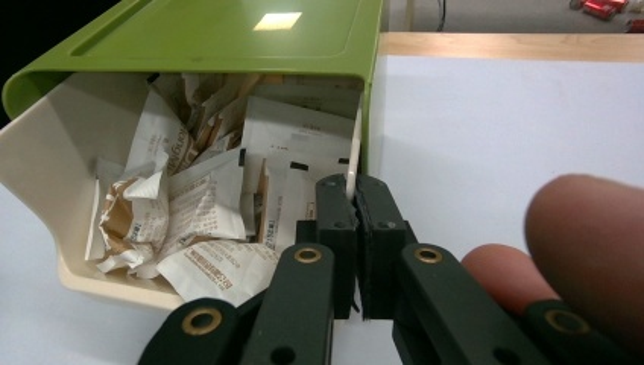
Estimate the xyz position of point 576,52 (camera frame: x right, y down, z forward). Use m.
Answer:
(0.273, -0.139, 0.351)

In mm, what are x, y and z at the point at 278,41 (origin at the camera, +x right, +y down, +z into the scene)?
(-14, -46, 107)

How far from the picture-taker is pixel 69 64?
0.132 metres

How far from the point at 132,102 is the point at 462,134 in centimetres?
23.0

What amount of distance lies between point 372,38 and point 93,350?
0.716 feet

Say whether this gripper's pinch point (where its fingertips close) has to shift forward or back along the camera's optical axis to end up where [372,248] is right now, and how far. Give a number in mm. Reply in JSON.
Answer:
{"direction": "back", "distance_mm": 35}

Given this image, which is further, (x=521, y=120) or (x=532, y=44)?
(x=532, y=44)

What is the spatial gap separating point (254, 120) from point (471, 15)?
2023 millimetres

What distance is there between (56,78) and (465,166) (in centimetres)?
23.9

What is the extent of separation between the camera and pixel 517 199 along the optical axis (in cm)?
21.8

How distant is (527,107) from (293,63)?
25.9 centimetres

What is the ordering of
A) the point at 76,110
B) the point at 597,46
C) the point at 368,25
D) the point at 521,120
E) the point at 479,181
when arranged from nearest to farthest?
the point at 368,25 → the point at 76,110 → the point at 479,181 → the point at 521,120 → the point at 597,46

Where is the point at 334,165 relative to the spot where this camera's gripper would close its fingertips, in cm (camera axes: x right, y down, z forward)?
(-0.2, -1.5, 4.7)

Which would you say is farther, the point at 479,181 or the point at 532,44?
the point at 532,44

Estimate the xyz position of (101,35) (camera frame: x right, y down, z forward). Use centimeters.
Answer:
(-10.0, -6.7, 14.9)

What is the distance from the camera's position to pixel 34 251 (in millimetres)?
235

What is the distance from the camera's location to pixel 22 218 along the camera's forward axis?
25.6 centimetres

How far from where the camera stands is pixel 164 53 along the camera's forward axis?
11.2cm

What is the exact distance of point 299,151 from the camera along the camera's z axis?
16.1 centimetres

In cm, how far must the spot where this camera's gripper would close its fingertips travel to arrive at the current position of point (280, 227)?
4.6

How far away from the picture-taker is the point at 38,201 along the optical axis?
0.393 ft

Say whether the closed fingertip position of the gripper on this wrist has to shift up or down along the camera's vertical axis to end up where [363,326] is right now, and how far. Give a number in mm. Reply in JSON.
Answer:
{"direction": "down", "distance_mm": 71}

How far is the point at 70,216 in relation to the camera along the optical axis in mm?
139

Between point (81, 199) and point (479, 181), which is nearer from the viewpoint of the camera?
point (81, 199)

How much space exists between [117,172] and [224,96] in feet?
0.219

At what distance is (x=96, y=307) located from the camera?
0.202 meters

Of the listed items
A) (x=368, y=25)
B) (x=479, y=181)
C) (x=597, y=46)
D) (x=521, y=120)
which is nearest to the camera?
(x=368, y=25)
